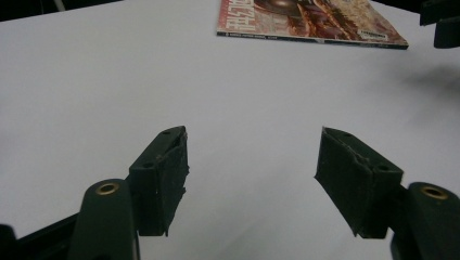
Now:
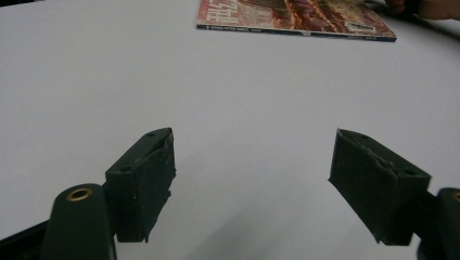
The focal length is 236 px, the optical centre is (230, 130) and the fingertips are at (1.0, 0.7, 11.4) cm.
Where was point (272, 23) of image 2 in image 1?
[288, 30]
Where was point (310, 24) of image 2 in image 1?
[324, 32]
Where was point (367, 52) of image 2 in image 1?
[378, 59]
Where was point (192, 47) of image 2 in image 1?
[213, 53]
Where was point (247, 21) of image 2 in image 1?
[264, 28]
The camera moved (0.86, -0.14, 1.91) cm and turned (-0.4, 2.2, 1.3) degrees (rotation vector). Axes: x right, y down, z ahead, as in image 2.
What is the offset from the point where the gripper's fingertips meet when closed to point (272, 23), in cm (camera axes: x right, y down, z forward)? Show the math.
Match in image 1: (288, 30)
Lens distortion: small
Without the rotation = (288, 30) rotated by (0.4, -2.2, -1.3) degrees = (276, 28)
Shift in y = 28 - 23 = 5 px, too small to triangulate
Depth ~ 30.8 cm
Right of the camera ~ 5.6 cm
Down from the camera ~ -14.1 cm
From the fingertips = (right, down, depth) - fingertips = (5.6, -14.1, 30.8) - (1.0, 0.7, 11.4) = (4.6, -14.8, 19.4) cm
If I closed now, would that point be between the fingertips? no
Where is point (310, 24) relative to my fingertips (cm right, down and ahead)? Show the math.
Match in image 1: (324, 32)
Lens distortion: small
Without the rotation = (324, 32) rotated by (0.4, -2.2, -1.3) degrees = (312, 29)
Shift in y = 29 - 24 = 5 px, too small to triangulate
Depth ~ 31.4 cm
Right of the camera ~ 10.8 cm
Down from the camera ~ -14.2 cm
From the fingertips = (right, down, depth) - fingertips = (10.8, -14.2, 31.4) - (1.0, 0.7, 11.4) = (9.8, -14.9, 20.0) cm
If I closed now, would that point be between the fingertips? no
